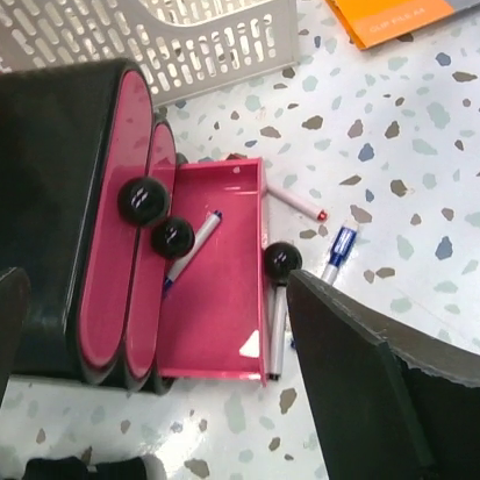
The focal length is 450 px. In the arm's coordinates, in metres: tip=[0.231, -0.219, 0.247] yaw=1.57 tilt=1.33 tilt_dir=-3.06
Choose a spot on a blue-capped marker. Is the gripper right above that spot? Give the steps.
Blue-capped marker: pixel (212, 223)
Spot straight below the gripper: (253, 365)
Error right in the picture ≈ -0.026 m
Error up in the picture ≈ 0.115 m
Picture right, in the arm's axes = (cos(yaw), sin(yaw)) = (cos(1.57), sin(1.57)) = (0.001, 1.000)
Picture up, in the arm's axes = (-sin(yaw), cos(yaw)) = (-1.000, 0.001)
Move = error right · picture right + error up · picture up = -0.026 · (0.001, 1.000) + 0.115 · (-1.000, 0.001) = (-0.115, -0.026) m
Goal = tip + move = (0.231, -0.219) + (-0.115, -0.026) = (0.116, -0.245) m
Length of the move = √((-0.115)² + (-0.026)²) = 0.118 m
Lined up (within 0.02 m)? 0.118 ≥ 0.02, so no
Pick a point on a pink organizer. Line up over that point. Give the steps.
Pink organizer: pixel (214, 331)
Spot straight below the gripper: (253, 365)
Error right in the picture ≈ -0.029 m
Error up in the picture ≈ 0.028 m
Picture right, in the arm's axes = (cos(yaw), sin(yaw)) = (cos(1.57), sin(1.57)) = (0.001, 1.000)
Picture up, in the arm's axes = (-sin(yaw), cos(yaw)) = (-1.000, 0.001)
Move = error right · picture right + error up · picture up = -0.029 · (0.001, 1.000) + 0.028 · (-1.000, 0.001) = (-0.028, -0.029) m
Goal = tip + move = (0.231, -0.219) + (-0.028, -0.029) = (0.203, -0.248) m
Length of the move = √((-0.028)² + (-0.029)²) = 0.040 m
Already lined up (within 0.02 m)? 0.040 ≥ 0.02, so no
